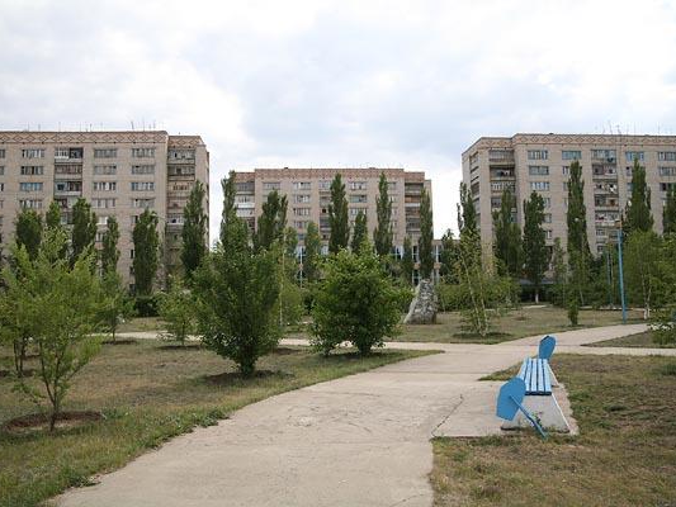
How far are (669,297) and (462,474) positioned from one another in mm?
8327

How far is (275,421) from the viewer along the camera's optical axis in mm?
7295

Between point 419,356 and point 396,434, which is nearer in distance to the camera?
point 396,434

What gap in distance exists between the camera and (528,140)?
72801 mm

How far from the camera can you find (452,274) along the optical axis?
995 inches

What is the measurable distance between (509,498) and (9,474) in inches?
167

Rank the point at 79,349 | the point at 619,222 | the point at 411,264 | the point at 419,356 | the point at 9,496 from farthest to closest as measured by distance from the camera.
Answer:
the point at 411,264
the point at 619,222
the point at 419,356
the point at 79,349
the point at 9,496

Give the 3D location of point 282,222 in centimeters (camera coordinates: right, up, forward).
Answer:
(-544, 302, 5809)

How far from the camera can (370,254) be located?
16.1 meters

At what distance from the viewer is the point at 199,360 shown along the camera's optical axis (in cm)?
1548

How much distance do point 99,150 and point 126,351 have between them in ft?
182

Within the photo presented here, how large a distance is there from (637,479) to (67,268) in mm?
7093

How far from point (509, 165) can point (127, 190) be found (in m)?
45.9

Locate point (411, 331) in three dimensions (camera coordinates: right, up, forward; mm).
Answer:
(3092, -3281, 25102)

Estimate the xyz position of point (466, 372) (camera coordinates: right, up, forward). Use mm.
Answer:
(2531, -2344, 11808)

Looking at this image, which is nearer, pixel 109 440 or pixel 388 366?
pixel 109 440

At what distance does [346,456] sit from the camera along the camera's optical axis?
217 inches

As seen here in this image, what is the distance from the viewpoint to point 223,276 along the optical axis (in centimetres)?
1163

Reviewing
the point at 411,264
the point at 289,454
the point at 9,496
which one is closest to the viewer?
the point at 9,496

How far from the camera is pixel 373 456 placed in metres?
5.49

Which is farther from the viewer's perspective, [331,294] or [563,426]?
[331,294]

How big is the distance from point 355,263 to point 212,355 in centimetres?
493

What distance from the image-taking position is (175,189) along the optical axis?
69.7 m
